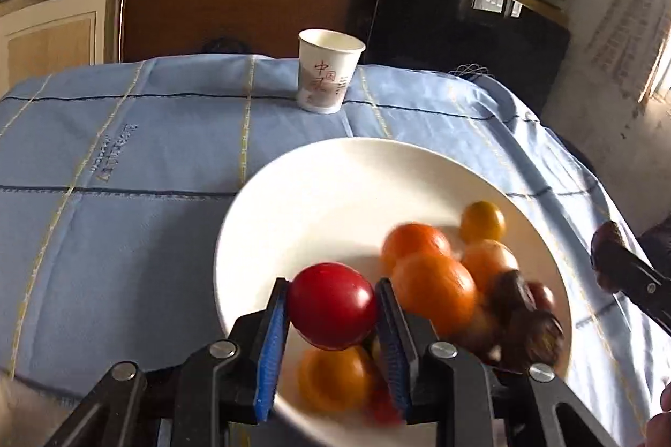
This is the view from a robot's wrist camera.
I need the width of the paper cup. Use a full sentence. Edge to edge, the paper cup spans 6 cm.
Which has the lower depth value, the paper cup or the white bowl? Use a full sentence. In the depth comparison of the paper cup and the white bowl, the closer one is the white bowl.
So how far away from us is the glossy red tomato at pixel (x=331, y=305) in this picture? Use a full sentence. The glossy red tomato at pixel (x=331, y=305) has a depth from the camera of 10 cm.
How far away from the viewer does the blue checked tablecloth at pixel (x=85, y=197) sit? Use a full sentence. The estimated depth of the blue checked tablecloth from the camera is 22 cm.
What's the camera's distance to the small yellow tomato at pixel (x=482, y=220)? Use a full sentence. In camera coordinates, the small yellow tomato at pixel (x=482, y=220) has a depth of 24 cm.
